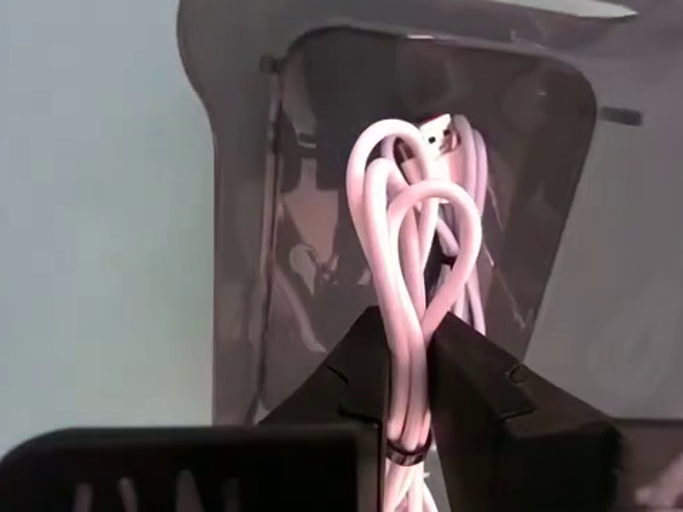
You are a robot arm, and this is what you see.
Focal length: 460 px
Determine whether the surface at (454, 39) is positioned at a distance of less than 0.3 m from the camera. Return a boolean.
true

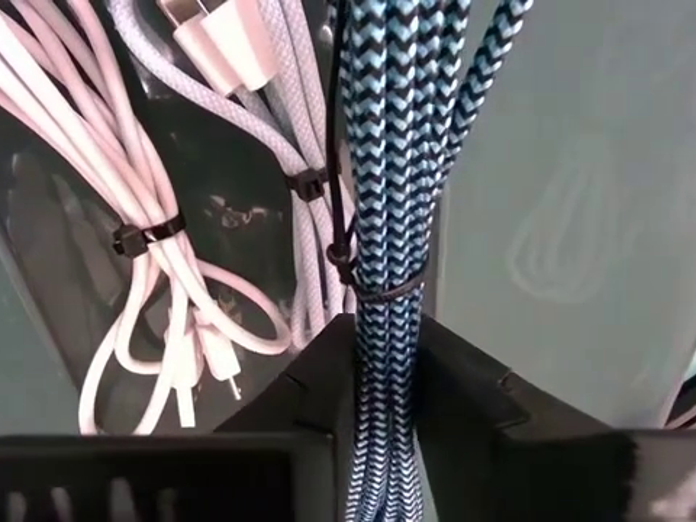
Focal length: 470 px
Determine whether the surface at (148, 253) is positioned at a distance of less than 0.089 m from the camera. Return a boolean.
false

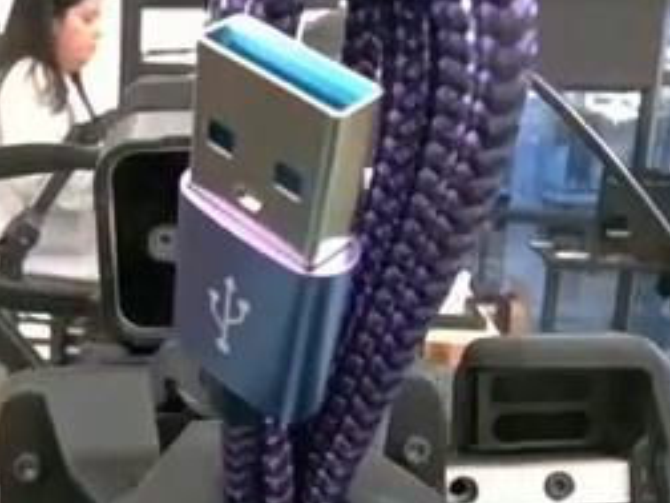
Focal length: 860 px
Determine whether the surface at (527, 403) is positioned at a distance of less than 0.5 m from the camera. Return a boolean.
true

